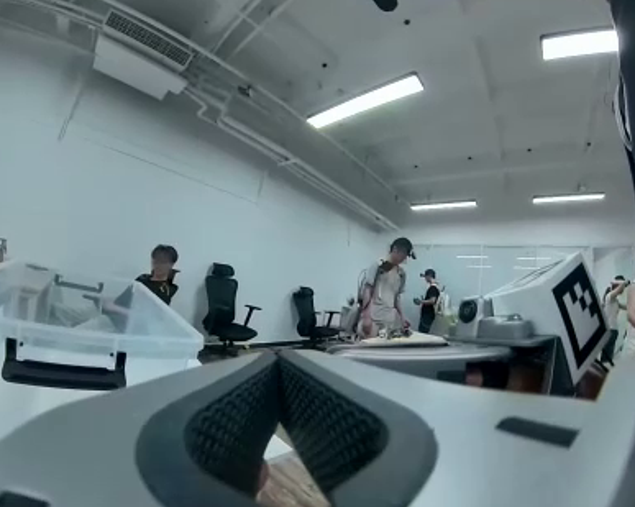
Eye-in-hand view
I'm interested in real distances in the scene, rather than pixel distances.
The segment joining pixel 263,22 and pixel 184,281 has a length of 305 centimetres.
In the comparison between pixel 174,64 and pixel 301,266, the closer to the camera is pixel 174,64.
The range from the camera to pixel 427,212 is 593 centimetres.
From where the picture was taken, pixel 337,38 is about 217 centimetres away.
In this photo, of pixel 263,22 and pixel 212,292, the more distant one is pixel 212,292.
The camera sees pixel 184,281 at a depth of 281 centimetres.
A straight line from pixel 427,212 to pixel 212,292 would be 525 centimetres long.
